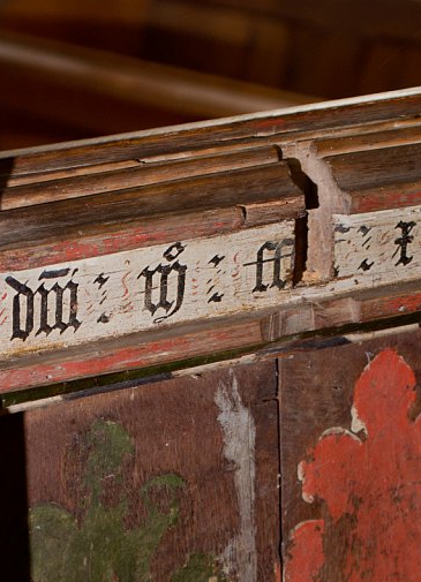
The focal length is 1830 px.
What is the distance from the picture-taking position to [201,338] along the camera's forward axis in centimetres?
132

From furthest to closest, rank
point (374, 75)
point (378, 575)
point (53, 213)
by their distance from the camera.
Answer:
1. point (374, 75)
2. point (378, 575)
3. point (53, 213)

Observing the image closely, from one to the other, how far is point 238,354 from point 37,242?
207mm

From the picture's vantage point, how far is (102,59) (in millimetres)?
2826

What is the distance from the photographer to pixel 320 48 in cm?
297

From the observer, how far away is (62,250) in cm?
123

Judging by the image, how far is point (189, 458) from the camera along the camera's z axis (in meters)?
1.38

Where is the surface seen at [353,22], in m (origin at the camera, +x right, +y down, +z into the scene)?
(0.22, -0.42, 2.87)

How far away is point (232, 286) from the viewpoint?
1326 mm

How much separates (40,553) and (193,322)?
0.20 m

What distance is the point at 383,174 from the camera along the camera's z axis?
4.45ft

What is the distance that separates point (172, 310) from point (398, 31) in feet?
5.17

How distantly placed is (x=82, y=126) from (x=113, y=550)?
5.47 ft

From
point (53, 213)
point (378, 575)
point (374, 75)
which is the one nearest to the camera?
point (53, 213)

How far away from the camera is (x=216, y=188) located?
130 cm

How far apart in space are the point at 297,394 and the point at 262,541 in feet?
0.39

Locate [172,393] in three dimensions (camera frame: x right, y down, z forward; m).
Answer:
(-0.03, 0.08, 1.35)

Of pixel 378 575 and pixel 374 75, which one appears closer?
pixel 378 575

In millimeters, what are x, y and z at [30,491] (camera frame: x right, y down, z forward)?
(-129, 144, 1313)

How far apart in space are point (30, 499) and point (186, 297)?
0.18m

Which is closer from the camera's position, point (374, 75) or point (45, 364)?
point (45, 364)

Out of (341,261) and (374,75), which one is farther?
(374,75)

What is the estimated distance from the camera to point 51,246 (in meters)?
1.23
